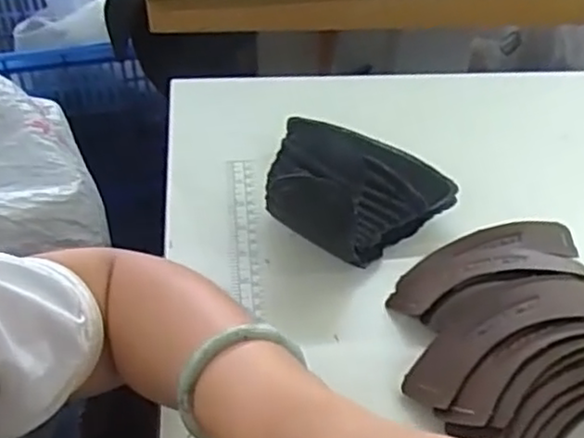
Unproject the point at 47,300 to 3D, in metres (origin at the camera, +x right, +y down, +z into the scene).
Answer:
(-0.120, 0.040, 0.345)

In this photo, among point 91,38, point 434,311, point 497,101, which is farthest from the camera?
point 91,38

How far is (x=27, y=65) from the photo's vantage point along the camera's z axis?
38.08 inches

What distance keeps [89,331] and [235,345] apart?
0.311ft

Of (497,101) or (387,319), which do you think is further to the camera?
(497,101)

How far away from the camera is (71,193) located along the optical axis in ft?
1.846

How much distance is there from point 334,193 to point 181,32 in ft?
1.326

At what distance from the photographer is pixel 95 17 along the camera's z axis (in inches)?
38.01

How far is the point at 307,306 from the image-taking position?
0.483m

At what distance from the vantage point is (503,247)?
1.633 ft

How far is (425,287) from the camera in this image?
47.7 cm

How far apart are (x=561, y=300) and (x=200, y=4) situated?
0.476 meters

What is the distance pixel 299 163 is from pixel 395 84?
0.243 meters

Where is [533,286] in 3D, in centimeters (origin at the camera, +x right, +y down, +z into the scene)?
(15.6, 4.4, 45.0)

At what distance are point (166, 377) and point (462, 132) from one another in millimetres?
429

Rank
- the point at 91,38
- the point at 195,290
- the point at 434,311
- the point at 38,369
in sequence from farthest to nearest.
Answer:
the point at 91,38
the point at 434,311
the point at 195,290
the point at 38,369

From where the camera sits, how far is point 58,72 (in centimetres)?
98.4

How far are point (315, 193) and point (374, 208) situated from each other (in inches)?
3.32

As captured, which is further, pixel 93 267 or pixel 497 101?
pixel 497 101

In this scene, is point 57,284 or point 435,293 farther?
point 435,293

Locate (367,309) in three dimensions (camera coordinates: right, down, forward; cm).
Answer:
(5.2, 6.2, 47.9)

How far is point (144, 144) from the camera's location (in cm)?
107.2

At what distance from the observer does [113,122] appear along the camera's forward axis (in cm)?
104.5
